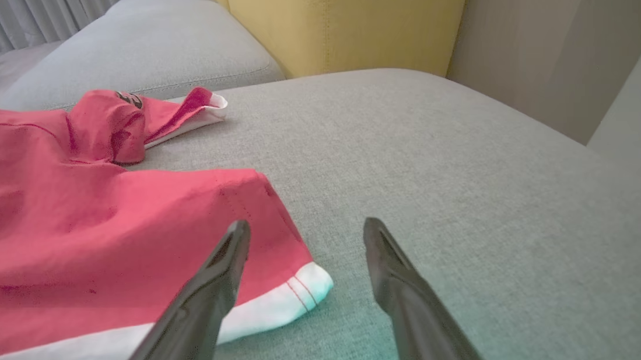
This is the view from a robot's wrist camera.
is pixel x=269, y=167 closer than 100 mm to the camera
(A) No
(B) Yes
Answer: (A)
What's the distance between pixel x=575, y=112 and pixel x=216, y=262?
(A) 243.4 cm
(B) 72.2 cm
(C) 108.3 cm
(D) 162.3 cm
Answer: (B)
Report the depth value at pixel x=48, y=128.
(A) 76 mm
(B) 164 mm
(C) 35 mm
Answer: (B)
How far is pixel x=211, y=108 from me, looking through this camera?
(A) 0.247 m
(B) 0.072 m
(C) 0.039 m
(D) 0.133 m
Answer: (A)
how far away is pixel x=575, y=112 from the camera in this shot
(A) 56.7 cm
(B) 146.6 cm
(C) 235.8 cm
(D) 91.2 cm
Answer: (A)
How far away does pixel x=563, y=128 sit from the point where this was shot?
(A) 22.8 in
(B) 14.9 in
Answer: (A)
